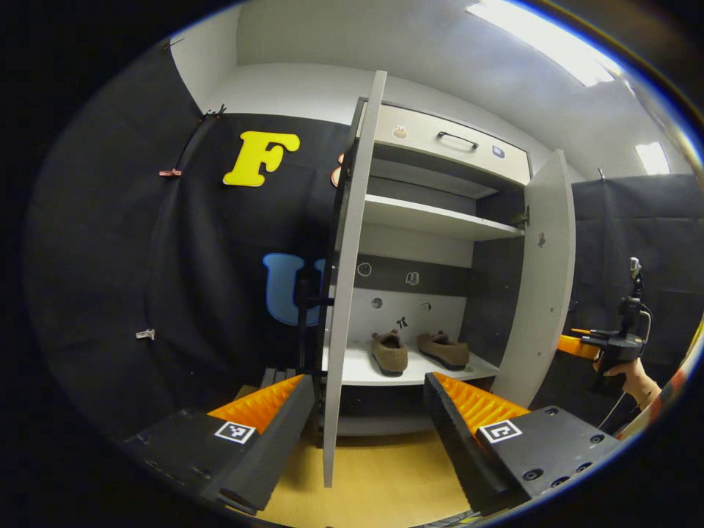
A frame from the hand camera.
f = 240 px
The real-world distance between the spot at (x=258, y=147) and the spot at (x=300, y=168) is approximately 238 mm.
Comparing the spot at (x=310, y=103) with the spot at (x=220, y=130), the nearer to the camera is the spot at (x=220, y=130).
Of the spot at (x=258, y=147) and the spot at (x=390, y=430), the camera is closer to the spot at (x=390, y=430).
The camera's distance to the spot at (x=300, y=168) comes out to 952 mm.
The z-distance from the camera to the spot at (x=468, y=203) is 824 mm.
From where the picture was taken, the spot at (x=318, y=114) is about 968 mm away.
